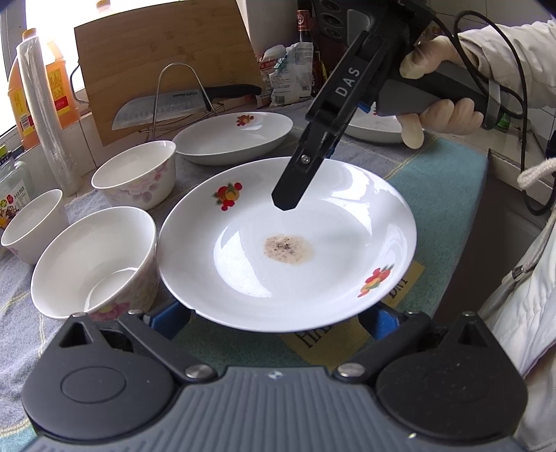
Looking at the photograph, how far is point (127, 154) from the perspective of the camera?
288 mm

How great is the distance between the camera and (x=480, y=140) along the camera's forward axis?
39.0cm

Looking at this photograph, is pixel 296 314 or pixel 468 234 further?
pixel 468 234

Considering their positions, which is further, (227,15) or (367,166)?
(227,15)

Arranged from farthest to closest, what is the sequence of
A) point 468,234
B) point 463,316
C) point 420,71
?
point 468,234, point 420,71, point 463,316

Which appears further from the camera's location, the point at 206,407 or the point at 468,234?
the point at 468,234

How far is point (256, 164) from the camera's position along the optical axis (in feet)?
0.756

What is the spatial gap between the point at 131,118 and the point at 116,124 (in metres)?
0.028

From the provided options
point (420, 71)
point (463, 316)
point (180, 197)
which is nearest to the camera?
point (463, 316)

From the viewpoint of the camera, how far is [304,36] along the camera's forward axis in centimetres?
48.5

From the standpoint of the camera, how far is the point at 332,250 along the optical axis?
18.5cm

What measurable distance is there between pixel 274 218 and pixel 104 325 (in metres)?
0.154

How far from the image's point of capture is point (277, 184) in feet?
0.510

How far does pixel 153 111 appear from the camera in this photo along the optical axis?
366 millimetres

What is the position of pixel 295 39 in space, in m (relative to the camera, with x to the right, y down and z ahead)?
(0.054, -0.533, 0.567)

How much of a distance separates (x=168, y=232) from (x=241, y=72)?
43.0 cm

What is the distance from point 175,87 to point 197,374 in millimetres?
463

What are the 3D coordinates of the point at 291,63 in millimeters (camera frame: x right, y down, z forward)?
(37, -384, 496)

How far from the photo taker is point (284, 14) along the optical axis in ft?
1.671

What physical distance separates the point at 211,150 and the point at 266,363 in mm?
313

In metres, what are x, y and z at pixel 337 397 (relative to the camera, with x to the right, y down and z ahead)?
(0.014, 0.038, 0.050)

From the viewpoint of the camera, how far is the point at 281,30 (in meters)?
0.533

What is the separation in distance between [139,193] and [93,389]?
22.6 cm
